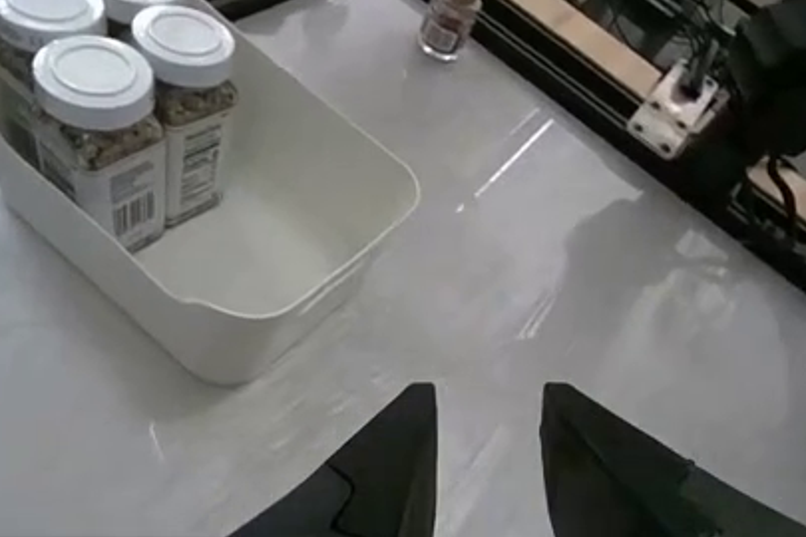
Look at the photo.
Query: How far apart are the jaw tips and the white-topped spice jar @ 44,6? In inches, please. A rough figure will do.
Result: 11in.
Query: Would you say the white tray @ 247,271 is left or right of the gripper?
Result: Left.
Query: Ignoring left-right and up-down, how far ahead of the fingers along the approach axis is the white tray @ 247,271? In inches, please. A rough figure will do.
Result: 10in.
